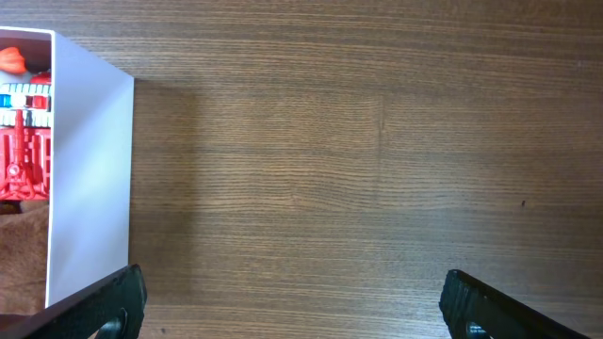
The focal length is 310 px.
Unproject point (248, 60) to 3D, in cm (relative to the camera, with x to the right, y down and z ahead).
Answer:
(-4.4, -9.4, 26.7)

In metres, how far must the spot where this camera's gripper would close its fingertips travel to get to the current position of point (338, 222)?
0.180

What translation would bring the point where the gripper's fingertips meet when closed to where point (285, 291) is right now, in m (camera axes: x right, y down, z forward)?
(-0.012, 0.074, 0.174)

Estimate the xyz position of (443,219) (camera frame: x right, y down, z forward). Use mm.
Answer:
(130, 46, 274)

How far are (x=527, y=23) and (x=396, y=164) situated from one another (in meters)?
0.178

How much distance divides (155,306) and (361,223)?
19.4 centimetres

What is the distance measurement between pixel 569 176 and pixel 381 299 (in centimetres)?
20.7

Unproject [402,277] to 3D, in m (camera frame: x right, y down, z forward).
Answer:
(0.093, 0.098, 0.273)

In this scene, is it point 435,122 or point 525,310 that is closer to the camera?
point 525,310

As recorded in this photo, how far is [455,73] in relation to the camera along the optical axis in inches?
10.80

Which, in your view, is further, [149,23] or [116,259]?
[149,23]

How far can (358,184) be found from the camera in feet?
0.889

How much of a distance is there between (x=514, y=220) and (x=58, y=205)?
0.351 m

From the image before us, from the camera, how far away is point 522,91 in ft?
0.907

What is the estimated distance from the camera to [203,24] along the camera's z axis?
0.266 m

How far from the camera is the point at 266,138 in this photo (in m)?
0.268

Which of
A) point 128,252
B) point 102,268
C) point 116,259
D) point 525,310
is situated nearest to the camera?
point 525,310

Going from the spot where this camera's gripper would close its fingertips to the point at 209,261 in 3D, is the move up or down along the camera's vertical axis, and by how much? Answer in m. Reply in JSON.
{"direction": "down", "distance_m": 0.046}

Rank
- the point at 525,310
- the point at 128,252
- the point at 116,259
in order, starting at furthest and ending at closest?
the point at 128,252, the point at 116,259, the point at 525,310

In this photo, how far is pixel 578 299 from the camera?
27.9 centimetres

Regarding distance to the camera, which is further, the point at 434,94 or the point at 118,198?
the point at 434,94

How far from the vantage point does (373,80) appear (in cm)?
27.1

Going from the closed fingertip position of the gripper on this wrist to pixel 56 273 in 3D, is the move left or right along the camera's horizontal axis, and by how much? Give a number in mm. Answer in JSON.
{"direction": "left", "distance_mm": 138}

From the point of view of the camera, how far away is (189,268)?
0.266 meters

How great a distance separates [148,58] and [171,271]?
18.6 centimetres

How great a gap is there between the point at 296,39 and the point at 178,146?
140 millimetres

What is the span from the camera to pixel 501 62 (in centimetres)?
27.6
